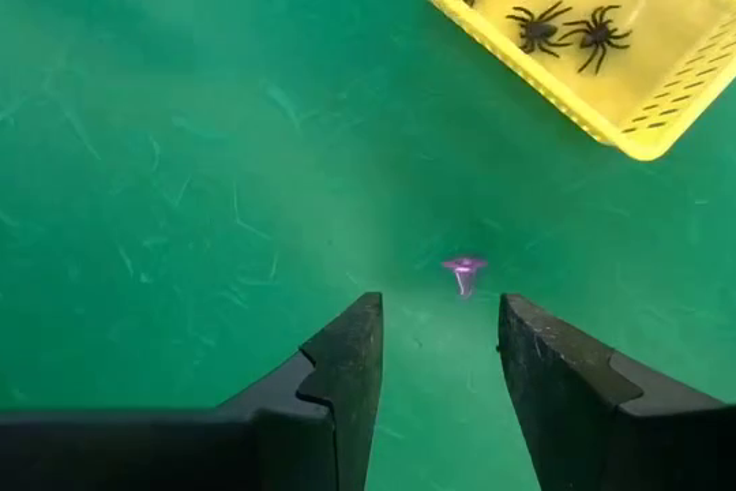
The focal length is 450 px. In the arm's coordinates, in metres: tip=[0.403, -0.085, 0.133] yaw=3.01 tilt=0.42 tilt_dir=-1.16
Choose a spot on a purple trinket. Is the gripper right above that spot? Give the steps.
Purple trinket: pixel (462, 270)
Where the gripper would land: (487, 278)
Offset right in the image ≈ -0.014 m
Offset up in the image ≈ 0.003 m
Image right, in the arm's axes = (cos(yaw), sin(yaw)) = (cos(3.01), sin(3.01)) = (-0.991, 0.131)
Image up, in the arm's axes = (-sin(yaw), cos(yaw)) = (-0.131, -0.991)
Move = offset right × image right + offset up × image up = -0.014 × (-0.991, 0.131) + 0.003 × (-0.131, -0.991) = (0.013, -0.005) m
New position = tip + move = (0.403, -0.085) + (0.013, -0.005) = (0.416, -0.090) m
Length of the move = √(0.013² + (-0.005)²) = 0.014 m
Lined up (within 0.02 m)? 0.014 < 0.02, so yes
